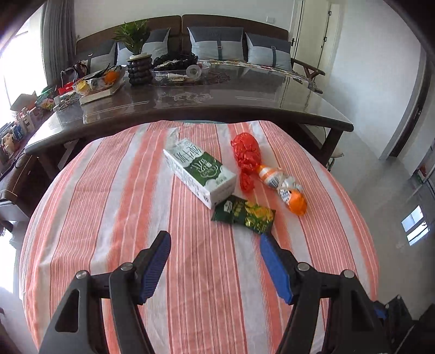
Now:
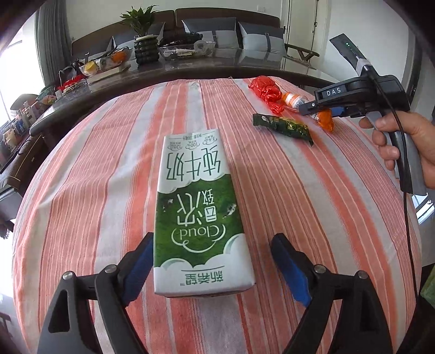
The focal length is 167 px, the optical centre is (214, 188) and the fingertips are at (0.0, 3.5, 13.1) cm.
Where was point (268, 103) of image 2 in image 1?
[241, 176]
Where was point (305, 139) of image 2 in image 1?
[263, 236]
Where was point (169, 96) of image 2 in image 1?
[145, 154]
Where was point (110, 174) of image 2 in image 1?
[90, 254]
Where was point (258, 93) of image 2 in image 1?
[236, 158]
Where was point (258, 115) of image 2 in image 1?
[219, 205]
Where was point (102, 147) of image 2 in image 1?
[83, 218]
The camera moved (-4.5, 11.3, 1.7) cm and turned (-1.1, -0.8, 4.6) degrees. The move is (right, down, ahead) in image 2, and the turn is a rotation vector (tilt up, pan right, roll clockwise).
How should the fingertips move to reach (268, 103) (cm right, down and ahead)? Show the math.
Match in image 1: (241, 176)
Lens distortion: too large to triangulate
Estimated depth ≈ 24.4 cm
Right of the camera ≈ 9.1 cm
Down from the camera ≈ -14.1 cm
From the fingertips = (right, down, depth) - fingertips = (9.1, -14.1, 24.4) - (0.0, 3.5, 13.1) = (9.1, -17.6, 11.3) cm
Between the fingers? no
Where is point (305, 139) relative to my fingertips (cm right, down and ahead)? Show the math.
Match in image 1: (263, 236)
Lens distortion: too large to triangulate
Estimated depth ≈ 18.2 cm
Right of the camera ≈ 11.5 cm
Down from the camera ≈ -6.2 cm
From the fingertips = (right, down, depth) - fingertips = (11.5, -6.2, 18.2) - (0.0, 3.5, 13.1) = (11.5, -9.7, 5.1) cm
Between the fingers? no
